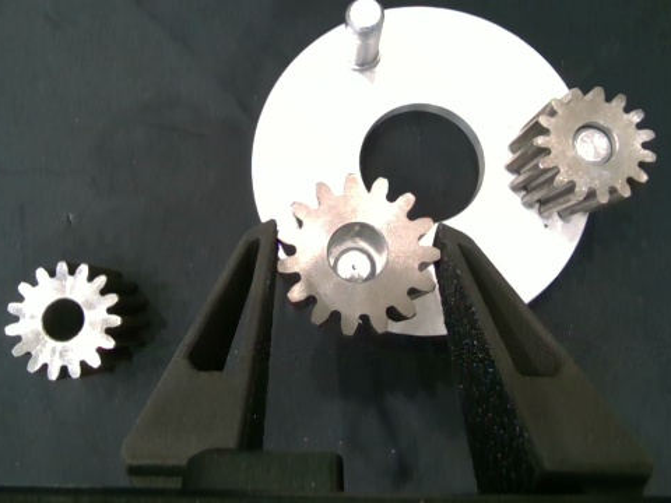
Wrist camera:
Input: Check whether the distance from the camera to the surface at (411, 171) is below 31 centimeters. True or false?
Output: True.
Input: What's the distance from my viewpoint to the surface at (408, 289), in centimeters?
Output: 11.3 centimeters.
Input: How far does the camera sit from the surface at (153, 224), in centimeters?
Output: 18.7 centimeters.
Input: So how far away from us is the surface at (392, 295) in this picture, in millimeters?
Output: 111 millimeters.
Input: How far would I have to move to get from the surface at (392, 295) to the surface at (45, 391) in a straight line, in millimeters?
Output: 154 millimeters.
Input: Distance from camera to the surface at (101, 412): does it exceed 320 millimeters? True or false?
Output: False.
